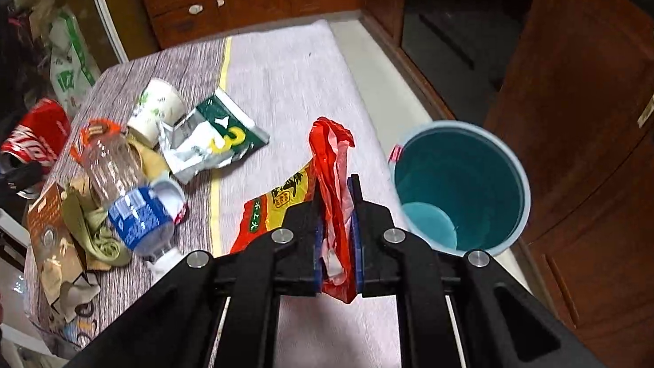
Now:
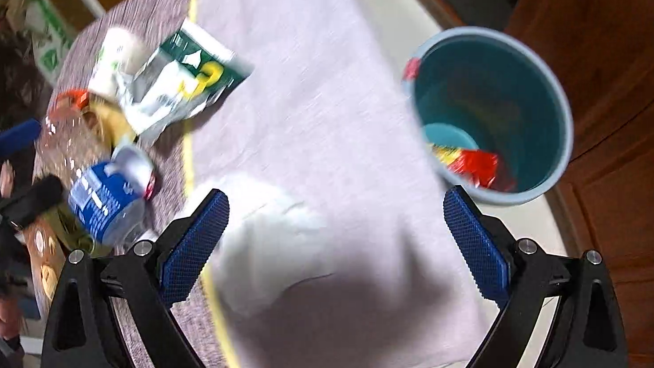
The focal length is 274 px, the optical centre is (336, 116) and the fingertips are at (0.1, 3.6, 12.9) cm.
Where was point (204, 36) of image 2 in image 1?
[231, 105]
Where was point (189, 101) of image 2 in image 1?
[218, 155]
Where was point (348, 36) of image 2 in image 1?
[351, 123]
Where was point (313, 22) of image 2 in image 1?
[323, 108]
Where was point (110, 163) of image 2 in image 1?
[150, 189]
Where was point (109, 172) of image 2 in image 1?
[151, 195]
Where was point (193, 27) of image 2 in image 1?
[223, 95]
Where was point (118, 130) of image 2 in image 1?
[152, 164]
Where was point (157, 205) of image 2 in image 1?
[183, 231]
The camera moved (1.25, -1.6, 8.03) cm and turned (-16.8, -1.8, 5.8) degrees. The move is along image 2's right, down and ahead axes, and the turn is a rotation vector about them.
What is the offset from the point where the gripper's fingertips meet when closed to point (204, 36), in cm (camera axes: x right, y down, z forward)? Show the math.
Match in image 1: (231, 105)
Lens distortion: too large to triangulate
Depth ≈ 26.9 cm
Right of the camera ≈ -14.8 cm
Down from the camera ≈ -8.8 cm
From the fingertips = (right, down, depth) − fingertips = (-14.8, -8.8, 26.9) − (0.1, 3.6, 12.9) = (-14.9, -12.4, 14.0) cm
If I closed now, would that point be between the fingertips? no
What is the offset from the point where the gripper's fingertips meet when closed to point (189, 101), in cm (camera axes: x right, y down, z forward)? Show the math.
Match in image 1: (218, 155)
Lens distortion: too large to triangulate
Depth ≈ 23.0 cm
Right of the camera ≈ -13.8 cm
Down from the camera ≈ -1.4 cm
From the fingertips = (right, down, depth) − fingertips = (-13.8, -1.4, 23.0) − (0.1, 3.6, 12.9) = (-13.9, -5.0, 10.1) cm
If I closed now, would that point be between the fingertips? no
